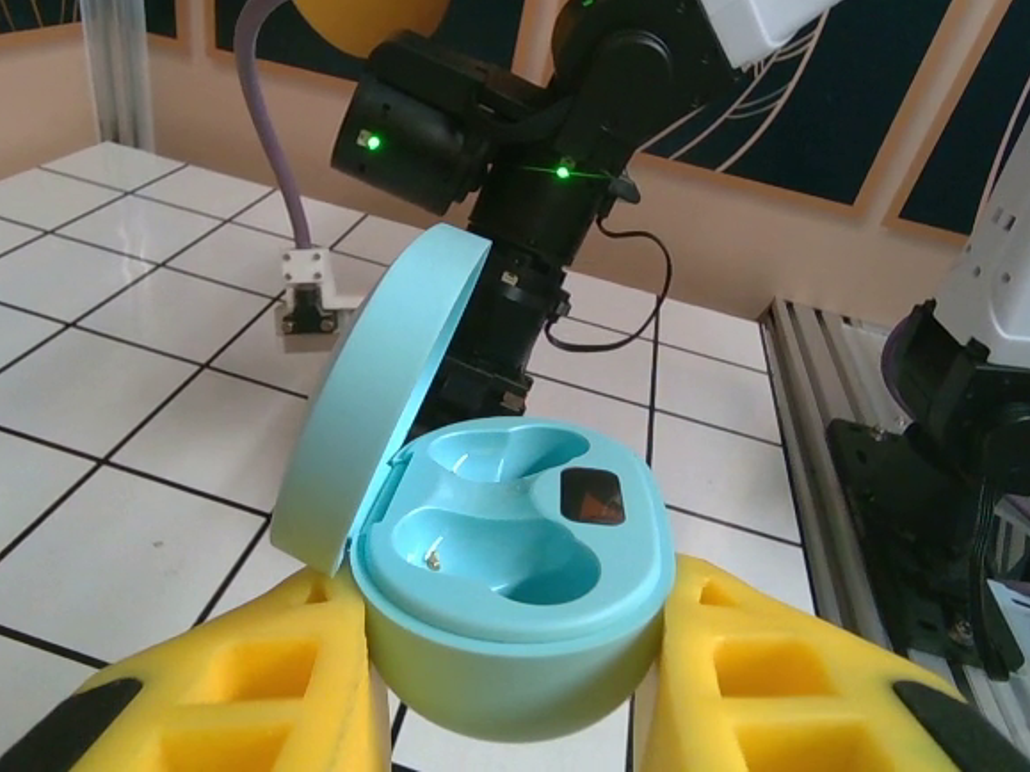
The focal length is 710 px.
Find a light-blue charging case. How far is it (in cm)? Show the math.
Position in the image: (509, 545)
Opposite edges: (342, 339), (607, 711)
Size in pixels = √((607 - 342)² + (711 - 339)²) = 457 px
Actual size ≈ 5.1 cm
Depth = focal length × actual size / size in pixels = 710 × 5.1 / 457 = 7.9 cm
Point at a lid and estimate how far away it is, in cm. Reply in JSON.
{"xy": [386, 354], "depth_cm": 8.3}
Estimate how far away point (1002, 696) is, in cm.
36.6
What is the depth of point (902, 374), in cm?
41.7
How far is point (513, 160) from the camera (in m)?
0.324
